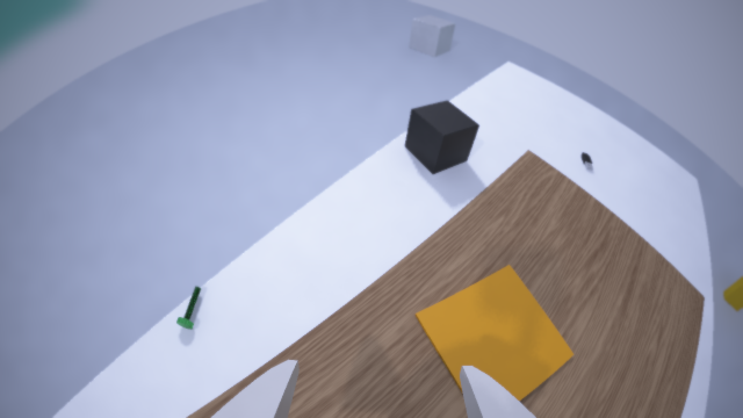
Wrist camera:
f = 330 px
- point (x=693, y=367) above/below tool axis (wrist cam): 11.9 cm down
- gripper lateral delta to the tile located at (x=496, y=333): 9.6 cm right
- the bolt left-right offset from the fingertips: 15.5 cm left
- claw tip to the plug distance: 44.3 cm
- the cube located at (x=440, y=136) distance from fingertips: 25.1 cm
